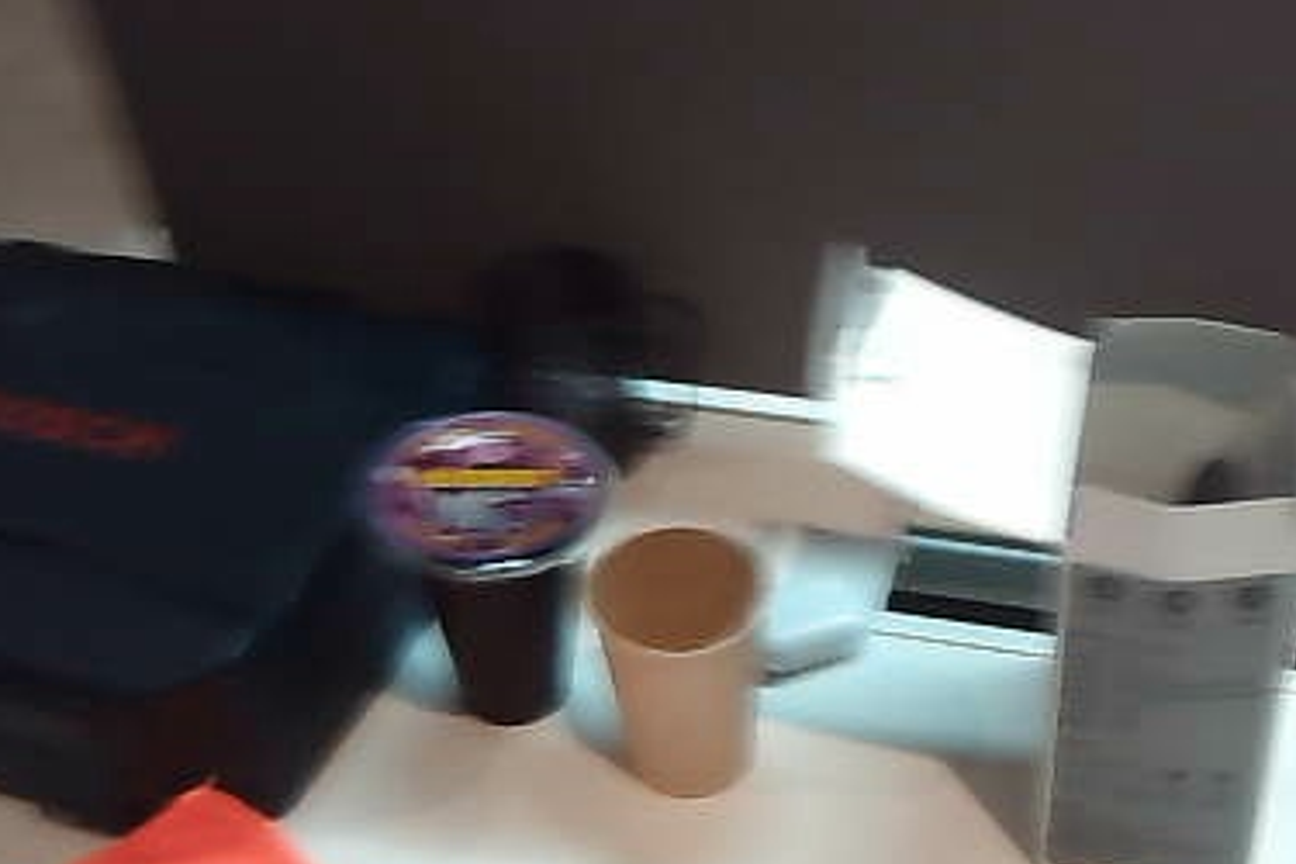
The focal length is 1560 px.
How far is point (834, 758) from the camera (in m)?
0.66
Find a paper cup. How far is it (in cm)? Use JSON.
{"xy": [672, 589], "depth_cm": 63.6}
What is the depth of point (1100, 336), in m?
0.56
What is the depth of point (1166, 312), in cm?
72.9
